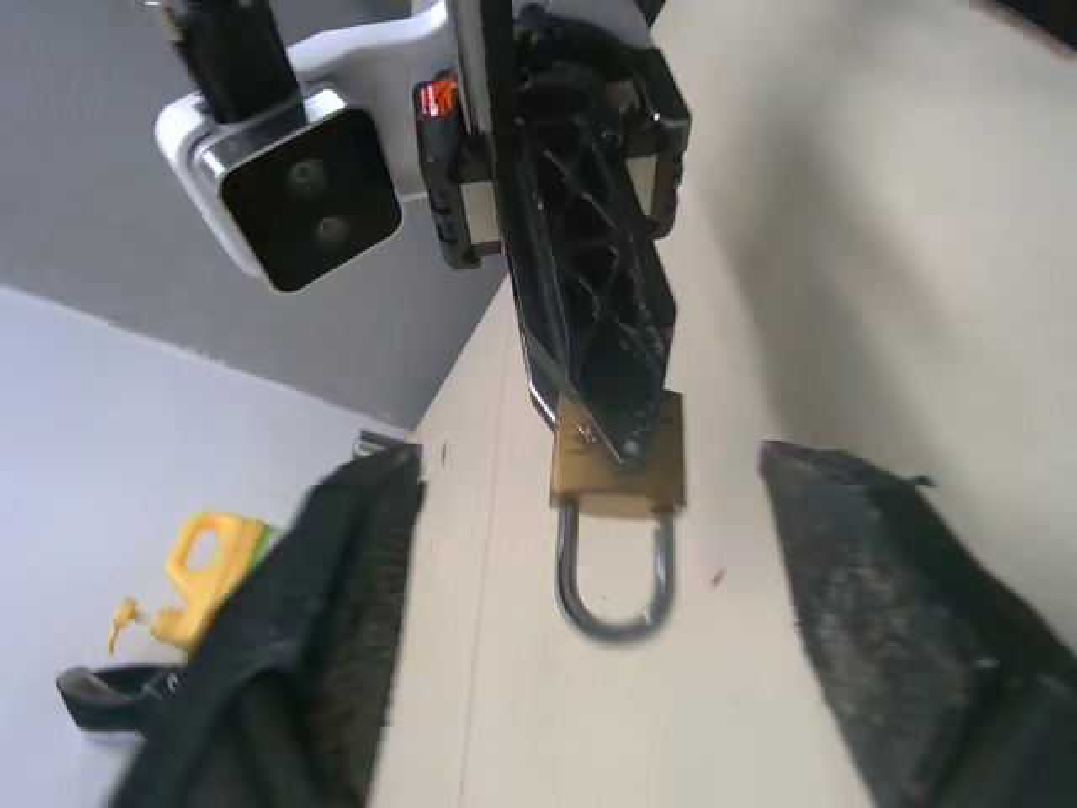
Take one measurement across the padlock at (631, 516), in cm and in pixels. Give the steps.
Physical span ≈ 2.0 cm
Edge pixels: (559, 516), (673, 516)
Apparent span = 673 − 559 = 114 px
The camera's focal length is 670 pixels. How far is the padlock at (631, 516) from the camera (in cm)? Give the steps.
Depth = focal length × physical span / apparent span = 670 × 2.0 / 114 = 11.8 cm
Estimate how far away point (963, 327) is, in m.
0.178
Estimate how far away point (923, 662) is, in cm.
6.3
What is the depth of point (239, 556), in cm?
78.1
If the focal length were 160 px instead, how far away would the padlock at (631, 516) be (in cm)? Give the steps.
Depth = focal length × physical span / apparent span = 160 × 2.0 / 114 = 2.8 cm
